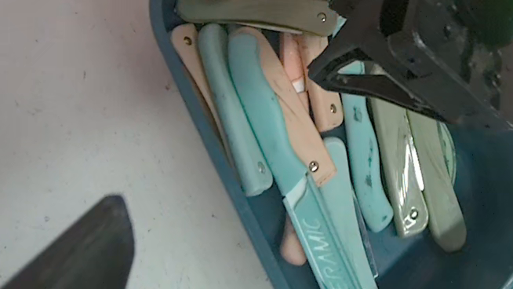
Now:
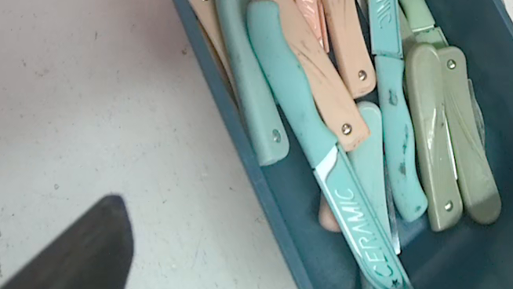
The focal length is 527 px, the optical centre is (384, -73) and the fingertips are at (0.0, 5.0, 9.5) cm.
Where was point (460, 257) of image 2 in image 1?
[429, 283]
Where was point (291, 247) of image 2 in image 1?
[275, 267]
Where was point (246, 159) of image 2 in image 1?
[231, 189]
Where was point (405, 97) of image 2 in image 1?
[372, 128]
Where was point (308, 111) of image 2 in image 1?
[281, 145]
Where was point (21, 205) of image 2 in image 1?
[13, 237]
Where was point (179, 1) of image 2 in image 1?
[163, 41]
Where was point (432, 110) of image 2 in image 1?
[399, 140]
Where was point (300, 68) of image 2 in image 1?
[275, 103]
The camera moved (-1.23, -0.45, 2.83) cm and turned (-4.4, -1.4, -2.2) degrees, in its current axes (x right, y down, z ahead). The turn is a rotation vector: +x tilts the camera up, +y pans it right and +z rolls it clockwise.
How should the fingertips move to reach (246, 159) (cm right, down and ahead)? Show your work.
In image 1: (231, 189)
Lens distortion: small, but non-square pixels can throw off triangulation
Depth by eye ≈ 23.0 cm
Right of the camera ≈ -6.0 cm
Down from the camera ≈ 9.5 cm
From the fingertips = (right, down, depth) - fingertips = (-6.0, 9.5, 23.0) - (0.0, 5.0, 9.5) = (-6.0, 4.5, 13.5) cm
Would closing now pinch that exact spot? no
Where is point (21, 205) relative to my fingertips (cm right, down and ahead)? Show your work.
In image 1: (13, 237)
Lens distortion: small
Corrected for the turn = (13, 237) rotated by (4.4, 1.4, 2.2) degrees = (36, 167)
Parallax in y = 167 - 205 = -38 px
Pixels from centre = 167 - (-73) = 240 px
Depth = (focal length × move down - pixels from centre × move ahead) / parallax = (527 × (-0.45) - 240 × 2.83) / (-38) = (-237.15 - 679.2) / (-38) = -916.35 / (-38) = 24.1 cm
Right of the camera ≈ -16.7 cm
Down from the camera ≈ 11.9 cm
From the fingertips = (right, down, depth) - fingertips = (-16.7, 11.9, 24.1) - (0.0, 5.0, 9.5) = (-16.7, 6.9, 14.6) cm
Would closing now pinch that exact spot? no
